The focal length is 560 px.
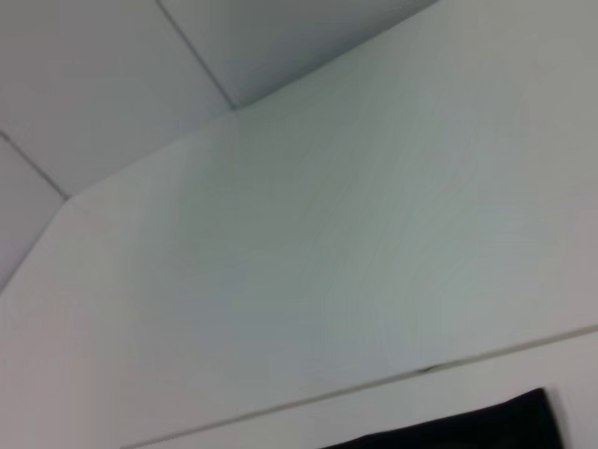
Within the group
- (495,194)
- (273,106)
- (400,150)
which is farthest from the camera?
(273,106)

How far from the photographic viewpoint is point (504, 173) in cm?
44.1

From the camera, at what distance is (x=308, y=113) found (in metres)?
0.730

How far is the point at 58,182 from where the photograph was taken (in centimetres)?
100.9

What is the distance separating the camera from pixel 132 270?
2.238ft

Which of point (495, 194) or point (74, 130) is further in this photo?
point (74, 130)

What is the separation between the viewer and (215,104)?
2.890ft

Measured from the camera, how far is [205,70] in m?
0.845

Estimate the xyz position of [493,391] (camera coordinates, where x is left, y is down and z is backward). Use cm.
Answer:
(-10.4, 9.1, -31.5)

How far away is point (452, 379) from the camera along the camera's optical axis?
1.097 ft

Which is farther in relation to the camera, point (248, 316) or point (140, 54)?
point (140, 54)

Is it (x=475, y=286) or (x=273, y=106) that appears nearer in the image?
(x=475, y=286)

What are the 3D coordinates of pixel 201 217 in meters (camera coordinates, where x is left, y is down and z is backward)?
(0.125, -0.010, -0.684)

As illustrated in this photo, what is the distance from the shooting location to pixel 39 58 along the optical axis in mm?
848

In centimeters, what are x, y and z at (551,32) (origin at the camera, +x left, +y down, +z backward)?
(-23.8, -18.7, -55.1)

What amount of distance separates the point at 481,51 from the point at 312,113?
218mm

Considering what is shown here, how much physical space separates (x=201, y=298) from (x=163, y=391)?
101 millimetres

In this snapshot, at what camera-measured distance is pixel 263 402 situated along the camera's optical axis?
40.4cm

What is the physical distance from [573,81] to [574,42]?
64 millimetres

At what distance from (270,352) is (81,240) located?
1.694 feet

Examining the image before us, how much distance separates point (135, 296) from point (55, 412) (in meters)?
0.138

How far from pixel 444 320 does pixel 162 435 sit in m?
0.234

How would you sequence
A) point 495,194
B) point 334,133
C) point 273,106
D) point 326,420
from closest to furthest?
1. point 326,420
2. point 495,194
3. point 334,133
4. point 273,106
